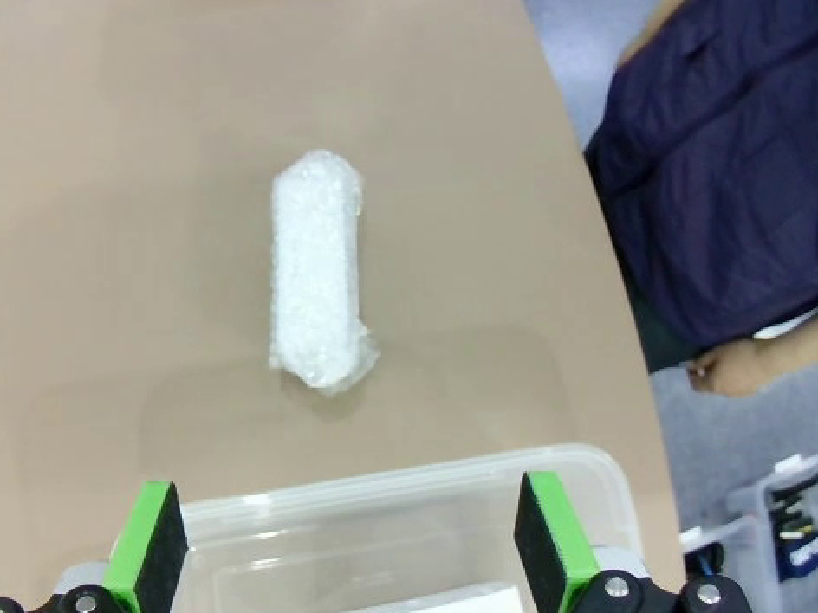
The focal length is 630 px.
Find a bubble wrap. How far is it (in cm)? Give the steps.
Pixel: (323, 343)
Endpoints: (272, 272), (357, 272)
Apparent size = 357 - 272 = 85 px
True size ≈ 5.8 cm
Distance = focal length * true size / apparent size = 630 * 5.8 / 85 = 43.0 cm
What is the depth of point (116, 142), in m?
0.543
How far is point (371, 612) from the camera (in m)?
0.387
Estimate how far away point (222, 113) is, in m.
0.556
